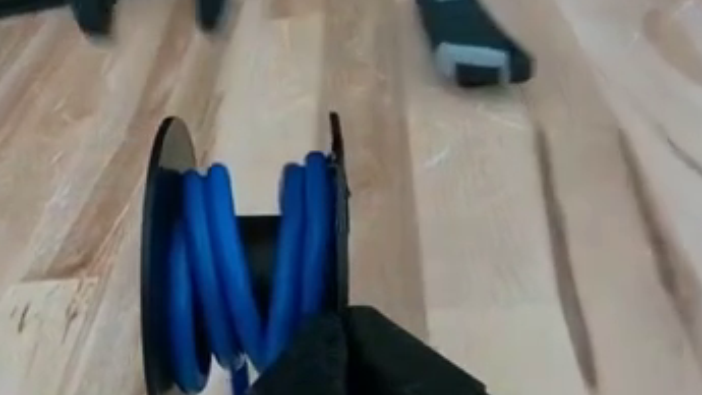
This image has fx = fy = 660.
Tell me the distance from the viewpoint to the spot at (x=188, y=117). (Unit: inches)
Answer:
about 13.9 inches
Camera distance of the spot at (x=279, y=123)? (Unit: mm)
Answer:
about 337 millimetres
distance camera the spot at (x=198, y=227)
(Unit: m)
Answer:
about 0.121 metres
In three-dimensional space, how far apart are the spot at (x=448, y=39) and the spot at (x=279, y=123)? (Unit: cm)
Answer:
about 9.2 centimetres
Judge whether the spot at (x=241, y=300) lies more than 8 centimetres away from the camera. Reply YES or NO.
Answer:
YES
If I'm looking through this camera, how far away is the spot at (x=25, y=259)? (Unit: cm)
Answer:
about 28.2 centimetres
